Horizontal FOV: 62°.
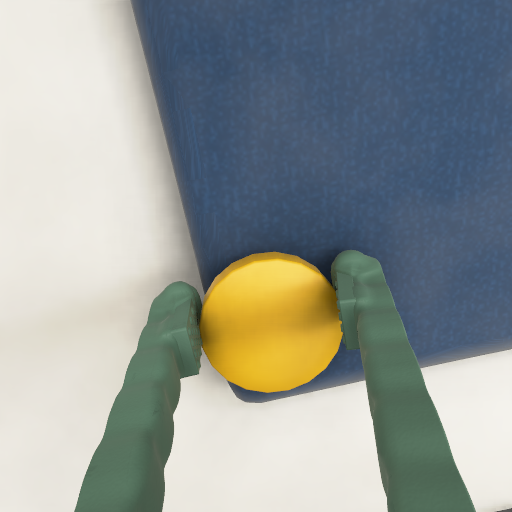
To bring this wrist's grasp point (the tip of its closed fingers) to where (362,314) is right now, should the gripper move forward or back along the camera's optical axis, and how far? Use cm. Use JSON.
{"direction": "back", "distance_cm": 4.6}

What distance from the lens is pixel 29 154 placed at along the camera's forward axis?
0.601 feet

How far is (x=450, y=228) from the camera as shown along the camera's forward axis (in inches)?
6.75

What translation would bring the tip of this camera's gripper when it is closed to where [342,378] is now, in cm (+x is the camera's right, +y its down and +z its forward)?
(3.4, 3.8, 1.6)

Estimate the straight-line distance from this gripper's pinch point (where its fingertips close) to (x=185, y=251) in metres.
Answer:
0.049

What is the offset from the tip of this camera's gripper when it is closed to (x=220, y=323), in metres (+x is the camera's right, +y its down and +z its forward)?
(-0.018, 0.008, -0.016)

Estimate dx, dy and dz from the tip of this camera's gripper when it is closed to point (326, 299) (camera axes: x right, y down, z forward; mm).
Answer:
(22, 0, -14)

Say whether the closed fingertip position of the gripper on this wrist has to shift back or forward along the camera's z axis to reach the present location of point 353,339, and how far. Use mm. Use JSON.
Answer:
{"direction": "back", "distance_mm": 36}

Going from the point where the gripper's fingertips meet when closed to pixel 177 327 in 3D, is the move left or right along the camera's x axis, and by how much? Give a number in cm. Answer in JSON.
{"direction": "left", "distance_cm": 3.0}

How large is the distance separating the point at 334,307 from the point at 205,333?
0.050 m

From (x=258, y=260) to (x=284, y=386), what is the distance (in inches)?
2.07

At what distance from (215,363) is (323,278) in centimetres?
5.3

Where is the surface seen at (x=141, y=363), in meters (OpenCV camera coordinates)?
(-0.033, 0.031, 0.123)

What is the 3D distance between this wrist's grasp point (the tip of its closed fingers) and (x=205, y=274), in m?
0.027

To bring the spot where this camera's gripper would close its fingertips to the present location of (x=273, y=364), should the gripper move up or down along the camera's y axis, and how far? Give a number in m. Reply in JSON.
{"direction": "down", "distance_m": 0.025}

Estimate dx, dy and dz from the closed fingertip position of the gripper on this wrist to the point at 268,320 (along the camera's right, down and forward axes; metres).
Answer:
(0.000, 0.007, -0.015)

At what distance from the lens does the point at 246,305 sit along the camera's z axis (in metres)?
0.155

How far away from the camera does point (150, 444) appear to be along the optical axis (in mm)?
92

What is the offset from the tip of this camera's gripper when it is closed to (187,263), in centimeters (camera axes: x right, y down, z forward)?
(-3.7, -1.3, 2.7)

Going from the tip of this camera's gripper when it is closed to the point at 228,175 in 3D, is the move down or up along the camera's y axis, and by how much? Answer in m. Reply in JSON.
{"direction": "up", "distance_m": 0.047}
